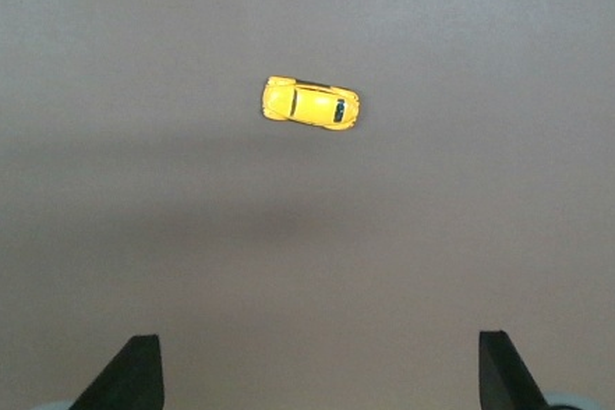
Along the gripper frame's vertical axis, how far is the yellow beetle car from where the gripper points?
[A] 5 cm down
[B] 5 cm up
B
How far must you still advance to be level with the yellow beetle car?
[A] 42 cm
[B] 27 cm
A
